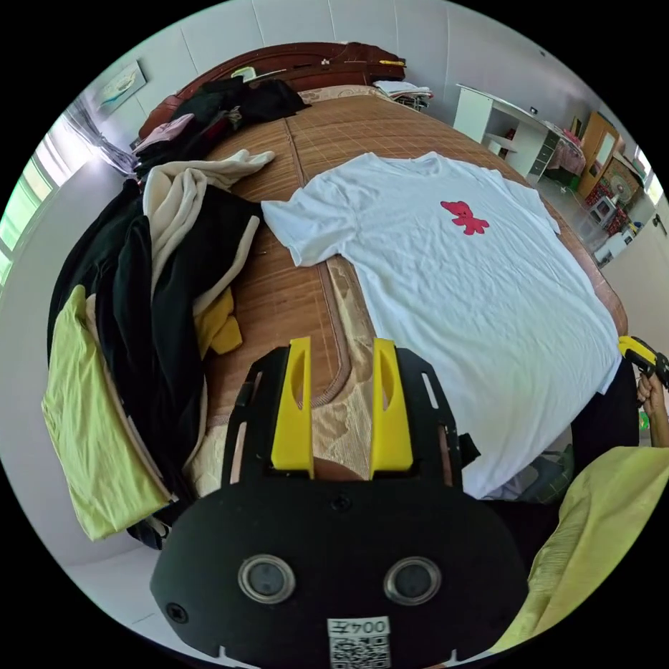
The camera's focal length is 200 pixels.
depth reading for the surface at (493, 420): 0.203 m.
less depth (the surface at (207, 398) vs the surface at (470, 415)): The surface at (470, 415).
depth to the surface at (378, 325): 0.291 m.
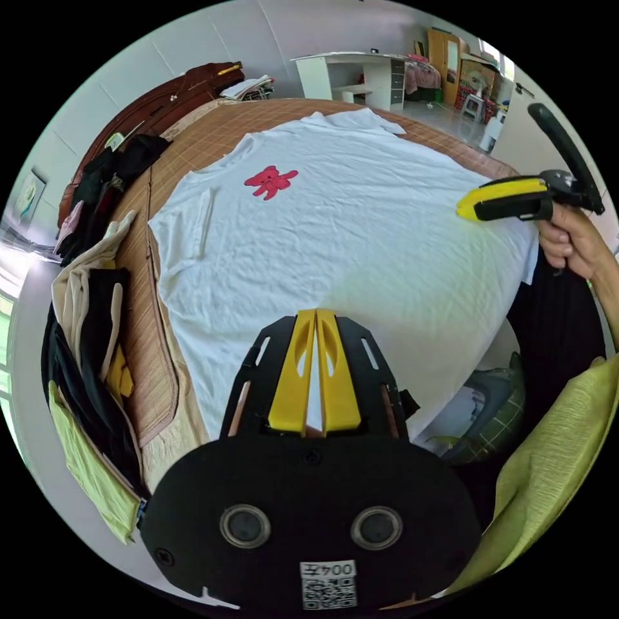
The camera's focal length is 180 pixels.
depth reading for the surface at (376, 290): 0.202 m.
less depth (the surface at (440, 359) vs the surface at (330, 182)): The surface at (440, 359).
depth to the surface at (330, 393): 0.071 m.
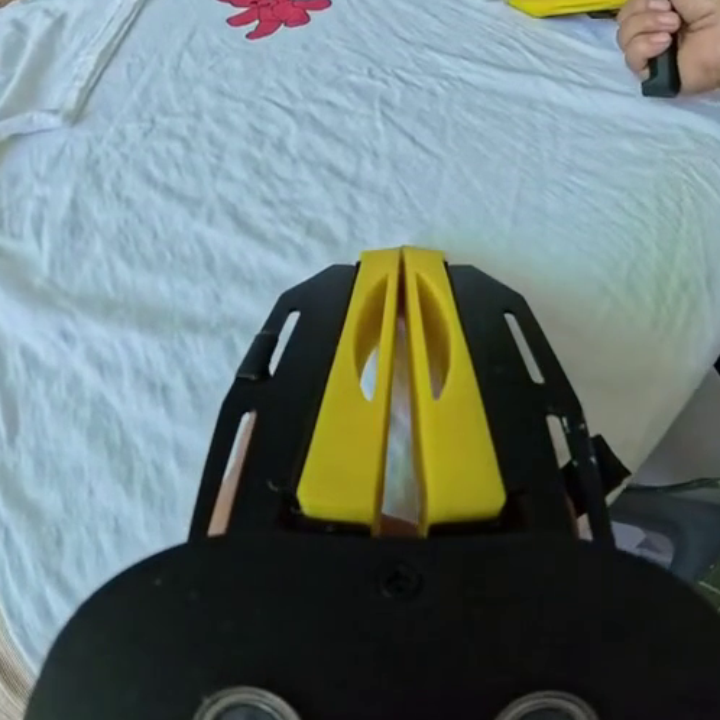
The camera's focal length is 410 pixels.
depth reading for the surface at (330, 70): 0.264 m.
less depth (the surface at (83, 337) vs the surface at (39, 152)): The surface at (83, 337).
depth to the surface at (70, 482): 0.161 m.
